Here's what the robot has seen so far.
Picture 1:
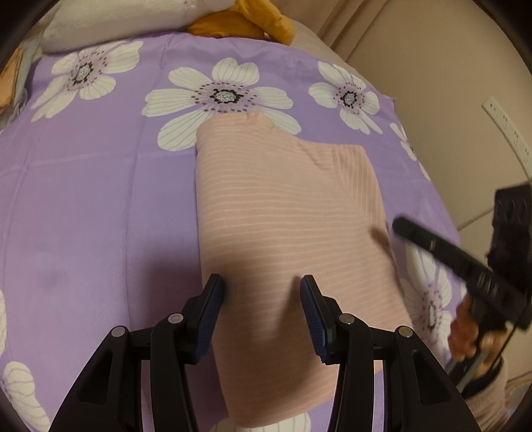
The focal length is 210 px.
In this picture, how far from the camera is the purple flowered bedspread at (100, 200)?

0.134 m

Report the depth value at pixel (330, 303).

0.089 m

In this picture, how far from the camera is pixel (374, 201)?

0.197 m

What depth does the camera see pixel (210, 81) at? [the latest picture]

0.271 m

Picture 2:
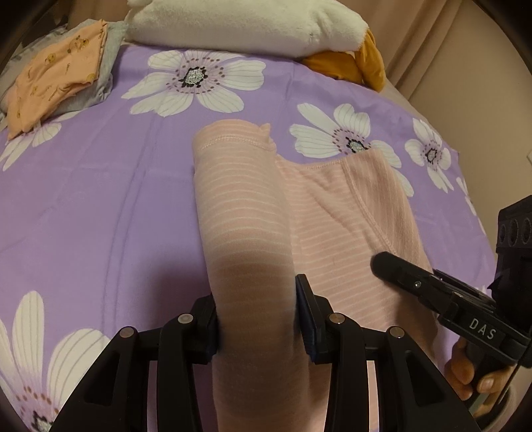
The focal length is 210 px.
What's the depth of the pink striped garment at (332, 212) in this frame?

0.148 m

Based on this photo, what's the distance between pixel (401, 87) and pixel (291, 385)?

1.585 m

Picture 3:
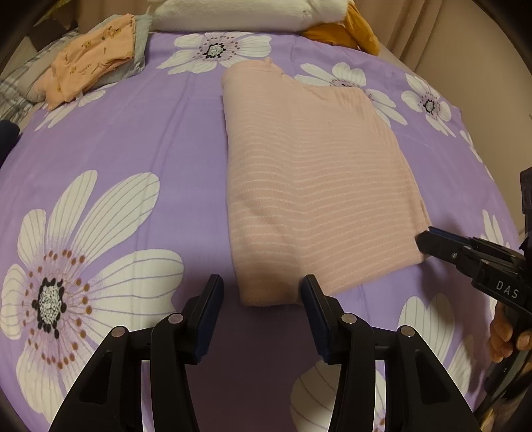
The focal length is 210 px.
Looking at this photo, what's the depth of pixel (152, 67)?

0.289 m

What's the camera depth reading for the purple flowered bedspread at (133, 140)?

0.172 m

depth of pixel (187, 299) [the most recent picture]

0.111 m

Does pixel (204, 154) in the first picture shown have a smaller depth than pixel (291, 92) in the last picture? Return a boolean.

true

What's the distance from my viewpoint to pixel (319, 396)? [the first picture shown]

0.096 m

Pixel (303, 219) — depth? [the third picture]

0.127 m

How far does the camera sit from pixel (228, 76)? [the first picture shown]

0.291 m

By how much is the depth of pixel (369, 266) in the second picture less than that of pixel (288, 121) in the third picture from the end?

0.153 m

